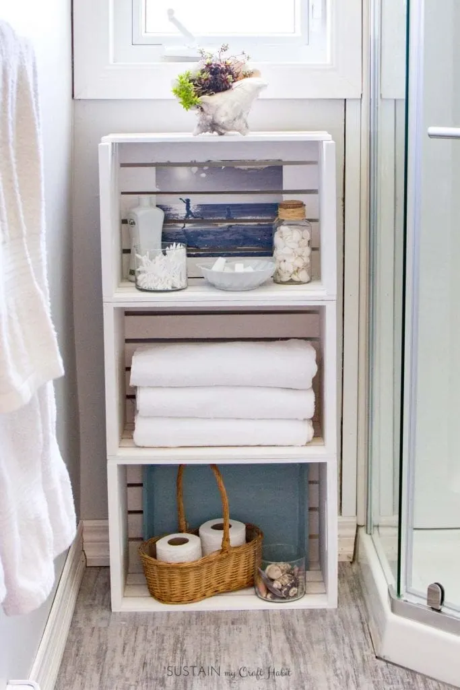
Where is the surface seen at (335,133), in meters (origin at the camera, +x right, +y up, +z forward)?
(0.26, 0.52, 2.04)

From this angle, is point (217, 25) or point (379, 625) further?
point (217, 25)

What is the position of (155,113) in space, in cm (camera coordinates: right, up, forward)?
(-18, 57, 203)

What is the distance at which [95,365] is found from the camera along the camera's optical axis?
212cm

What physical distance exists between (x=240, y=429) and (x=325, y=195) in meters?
0.56

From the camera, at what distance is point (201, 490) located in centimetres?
213

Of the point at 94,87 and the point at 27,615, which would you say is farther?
the point at 94,87

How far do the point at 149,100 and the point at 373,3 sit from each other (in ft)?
1.88

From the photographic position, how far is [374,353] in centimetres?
203

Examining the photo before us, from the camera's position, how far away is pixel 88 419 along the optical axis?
2.14 meters

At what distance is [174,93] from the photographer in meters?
1.81

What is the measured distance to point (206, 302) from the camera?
5.98 feet

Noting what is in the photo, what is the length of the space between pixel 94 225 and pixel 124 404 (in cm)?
45

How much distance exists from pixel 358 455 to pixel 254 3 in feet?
3.93

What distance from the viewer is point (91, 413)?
214 cm

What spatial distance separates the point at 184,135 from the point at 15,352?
110 centimetres

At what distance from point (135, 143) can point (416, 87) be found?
2.47ft

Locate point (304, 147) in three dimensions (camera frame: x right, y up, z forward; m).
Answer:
(0.18, 0.49, 2.04)

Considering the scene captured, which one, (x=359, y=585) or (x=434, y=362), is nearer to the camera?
(x=434, y=362)

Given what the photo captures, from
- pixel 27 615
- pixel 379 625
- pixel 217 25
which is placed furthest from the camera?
pixel 217 25

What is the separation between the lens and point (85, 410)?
84.2 inches

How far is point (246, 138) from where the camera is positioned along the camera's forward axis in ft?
6.06

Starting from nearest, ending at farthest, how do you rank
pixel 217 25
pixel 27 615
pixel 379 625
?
pixel 27 615
pixel 379 625
pixel 217 25
